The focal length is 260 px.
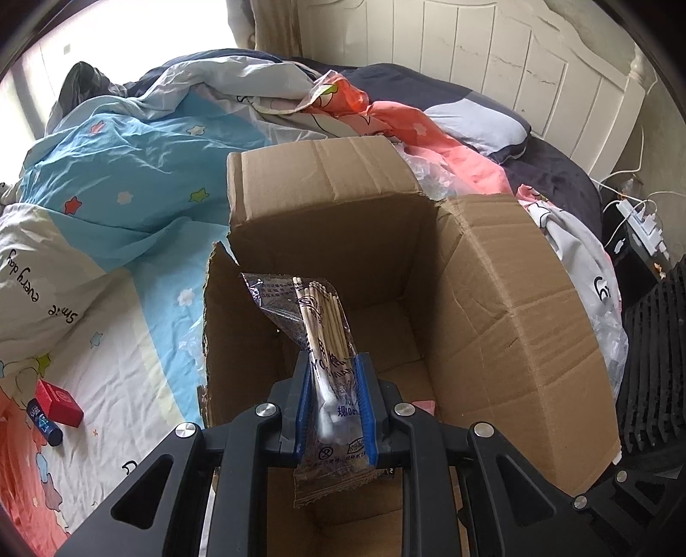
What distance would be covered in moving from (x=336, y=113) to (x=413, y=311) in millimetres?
413

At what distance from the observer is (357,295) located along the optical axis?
0.276 m

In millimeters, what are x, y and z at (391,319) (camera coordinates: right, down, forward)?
(66, 30, 296)

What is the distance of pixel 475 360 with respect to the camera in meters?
0.171

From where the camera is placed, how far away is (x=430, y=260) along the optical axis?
216 mm

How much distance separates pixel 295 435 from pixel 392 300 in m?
0.249

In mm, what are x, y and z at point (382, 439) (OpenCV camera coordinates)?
(15, 44, 71)

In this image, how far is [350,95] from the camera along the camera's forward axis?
0.433 meters

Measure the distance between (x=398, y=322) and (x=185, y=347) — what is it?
265 mm

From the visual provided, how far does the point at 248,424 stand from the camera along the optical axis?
0.071 meters

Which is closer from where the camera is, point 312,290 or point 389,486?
point 312,290

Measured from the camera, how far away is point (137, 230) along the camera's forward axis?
333mm

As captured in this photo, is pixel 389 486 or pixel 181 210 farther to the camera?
pixel 181 210

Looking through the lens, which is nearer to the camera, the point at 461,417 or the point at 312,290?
the point at 312,290

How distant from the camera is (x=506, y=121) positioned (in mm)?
490

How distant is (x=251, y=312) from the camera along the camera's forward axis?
0.695 ft

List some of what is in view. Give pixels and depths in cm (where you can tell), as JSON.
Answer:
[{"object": "white headboard", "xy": [515, 64]}, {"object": "rumpled quilt", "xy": [141, 140], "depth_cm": 28.1}, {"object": "dark blue stick", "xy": [42, 425]}, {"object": "open cardboard box", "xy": [506, 300], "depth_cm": 13.3}, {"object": "red box", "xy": [58, 403]}]

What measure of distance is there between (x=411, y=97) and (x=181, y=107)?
0.587 metres
